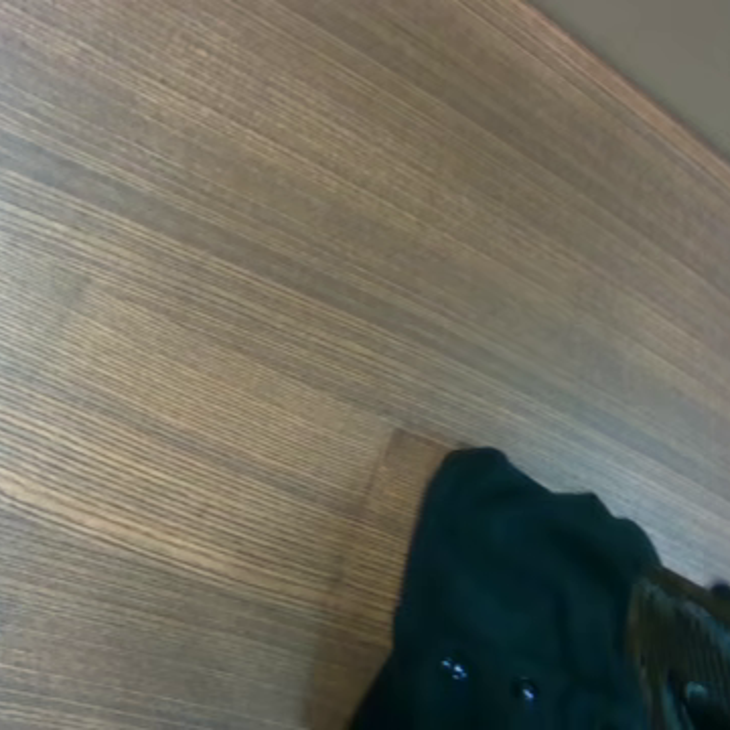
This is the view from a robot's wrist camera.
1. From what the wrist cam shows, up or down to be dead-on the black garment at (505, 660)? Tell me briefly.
Down, in the camera frame.
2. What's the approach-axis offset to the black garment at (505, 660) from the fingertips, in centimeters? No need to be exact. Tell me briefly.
17 centimeters in the pointing direction.
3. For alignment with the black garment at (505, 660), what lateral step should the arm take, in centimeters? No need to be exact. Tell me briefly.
Just about 10 centimeters to the right.
